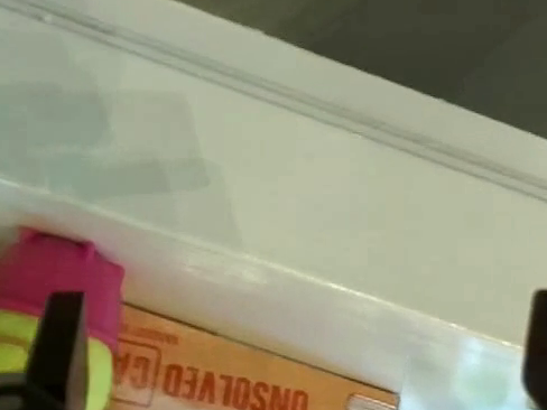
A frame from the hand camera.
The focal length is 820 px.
<question>Tell me how far into the scene the surface at (411, 262) sits, measured from the camera.
1: 190mm
2: 117mm
3: 311mm
4: 507mm</question>
<answer>3</answer>
<question>Next: the surface at (11, 397) or the surface at (373, 335), which is closer to the camera?
1: the surface at (373, 335)
2: the surface at (11, 397)</question>
<answer>2</answer>
<question>How far is it from the surface at (541, 17) over to the surface at (197, 379)?
1: 526mm
2: 885mm</question>
<answer>1</answer>
<question>Which one is farther, camera-wise: the surface at (197, 379) or the surface at (541, 17)?
1: the surface at (541, 17)
2: the surface at (197, 379)</question>
<answer>1</answer>
<question>From the surface at (411, 262), how far is the surface at (11, 397)?
1: 217mm
2: 306mm</question>
<answer>1</answer>
<question>I want to know how far the surface at (481, 409) is from the camera.
1: 193mm
2: 411mm
3: 91mm</question>
<answer>2</answer>
